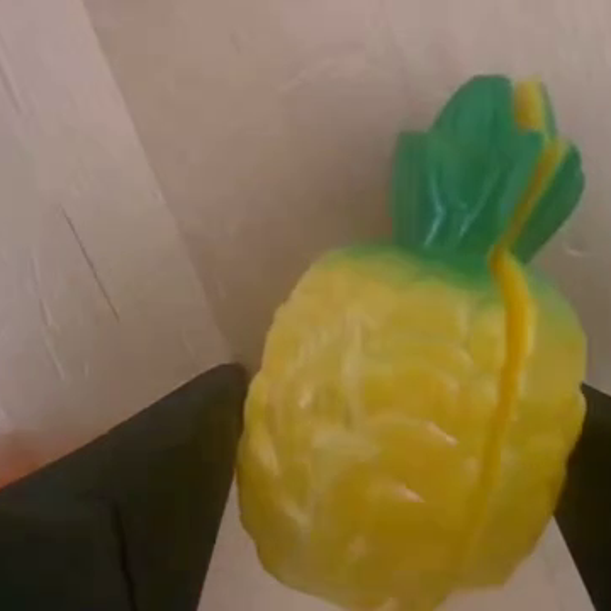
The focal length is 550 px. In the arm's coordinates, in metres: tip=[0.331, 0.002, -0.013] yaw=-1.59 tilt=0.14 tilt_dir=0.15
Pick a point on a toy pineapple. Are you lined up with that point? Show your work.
Toy pineapple: pixel (411, 430)
Going straight down, the gripper lands at: (390, 394)
Offset right in the image ≈ 0.000 m
Offset up in the image ≈ 0.011 m (measured parallel to the ground, though from here the point appears below the landing spot)
Image right, in the arm's axes = (cos(yaw), sin(yaw)) = (cos(-1.59), sin(-1.59)) = (-0.019, -1.000)
Image up, in the arm's axes = (-sin(yaw), cos(yaw)) = (1.000, -0.019)
Move = offset right × image right + offset up × image up = 0.000 × (-0.019, -1.000) + 0.011 × (1.000, -0.019) = (0.011, 0.000) m
Target = tip + move = (0.331, 0.002) + (0.011, 0.000) = (0.342, 0.002) m
Length of the move = √(0.011² + 0.000²) = 0.011 m
Lined up (within 0.02 m)? 0.011 < 0.02, so yes
